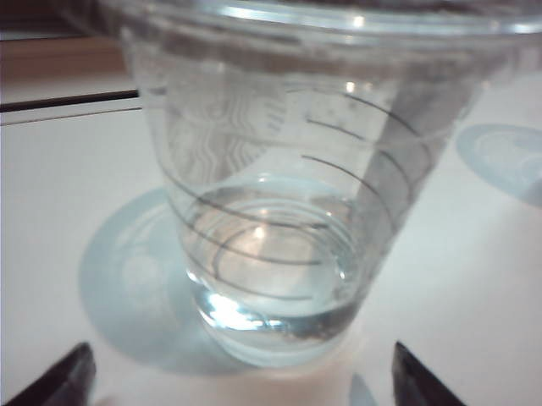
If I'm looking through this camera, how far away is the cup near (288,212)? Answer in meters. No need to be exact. 0.19 meters
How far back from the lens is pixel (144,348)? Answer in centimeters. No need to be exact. 13 centimeters
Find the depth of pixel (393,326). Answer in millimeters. 141 millimeters
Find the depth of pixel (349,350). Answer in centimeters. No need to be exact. 13 centimeters
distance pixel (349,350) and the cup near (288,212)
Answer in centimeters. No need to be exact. 7 centimeters
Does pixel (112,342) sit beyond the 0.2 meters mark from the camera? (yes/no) No
